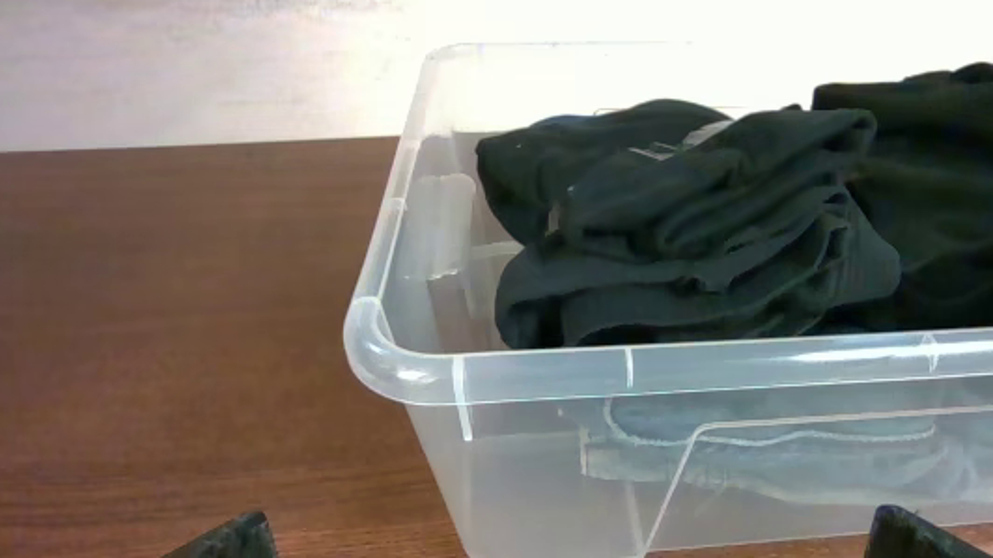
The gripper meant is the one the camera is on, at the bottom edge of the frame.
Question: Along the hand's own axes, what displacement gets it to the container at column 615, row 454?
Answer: Right: 12 mm, down: 45 mm, forward: 80 mm.

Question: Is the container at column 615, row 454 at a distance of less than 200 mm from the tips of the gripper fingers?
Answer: Yep.

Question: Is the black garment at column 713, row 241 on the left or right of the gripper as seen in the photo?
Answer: Right.

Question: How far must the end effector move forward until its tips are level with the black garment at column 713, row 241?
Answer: Approx. 110 mm.

